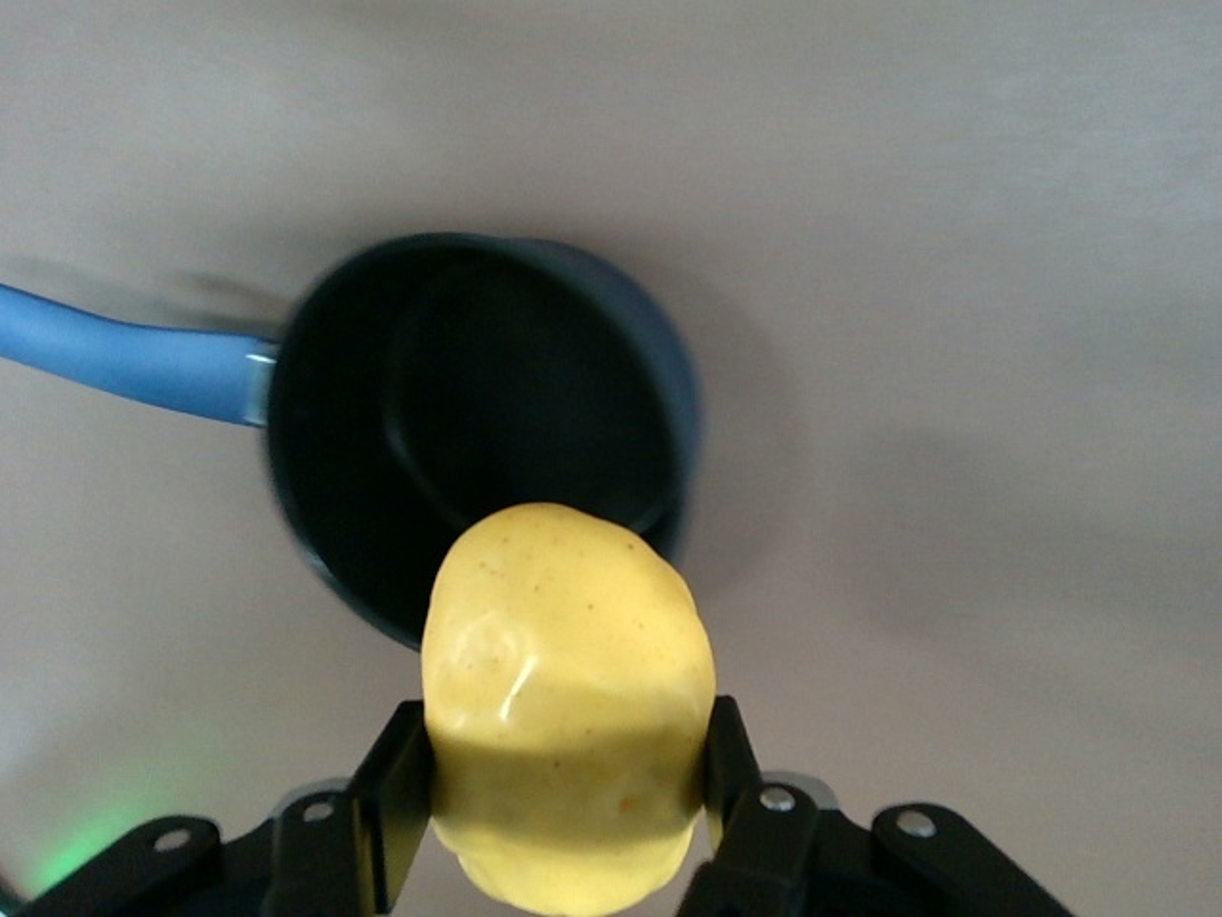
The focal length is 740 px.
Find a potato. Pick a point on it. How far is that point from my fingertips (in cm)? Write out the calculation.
Where the fingertips would meet: at (567, 730), depth ≈ 16.4 cm
Potato: at (566, 658), depth ≈ 12.8 cm
Forward = object depth − fingertip depth = 12.8 − 16.4 = -3.6 cm
Right of the fingertips ≈ 0.2 cm
Down from the fingertips ≈ -2.6 cm
Distance = √(forward² + right² + down²) = √((-3.6)² + 0.2² + (-2.6)²) = 4.4 cm
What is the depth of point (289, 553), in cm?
40.9
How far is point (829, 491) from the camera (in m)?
0.328
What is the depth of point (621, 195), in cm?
30.9
